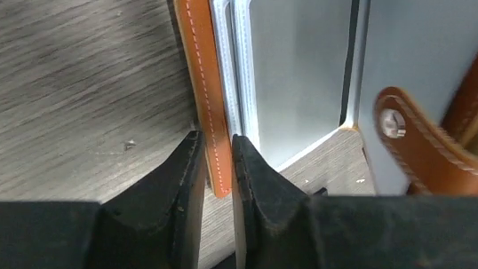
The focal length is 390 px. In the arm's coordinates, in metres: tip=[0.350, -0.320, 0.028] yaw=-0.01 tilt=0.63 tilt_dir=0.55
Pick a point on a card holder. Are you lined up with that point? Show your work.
Card holder: pixel (370, 12)
Going straight down, the gripper lands at: (211, 135)
Offset right in the image ~ 0.077 m
Offset up in the image ~ 0.037 m
Image right, in the arm's axes = (cos(yaw), sin(yaw)) = (cos(-0.01), sin(-0.01)) = (1.000, -0.010)
Image up, in the arm's axes = (-sin(yaw), cos(yaw)) = (0.010, 1.000)
Move = offset right * image right + offset up * image up = 0.077 * (1.000, -0.010) + 0.037 * (0.010, 1.000) = (0.077, 0.036) m
Target = tip + move = (0.350, -0.320) + (0.077, 0.036) = (0.427, -0.284) m
Distance to move = sqrt(0.077**2 + 0.036**2) = 0.085 m
Lined up (within 0.02 m)? 0.085 >= 0.02, so no
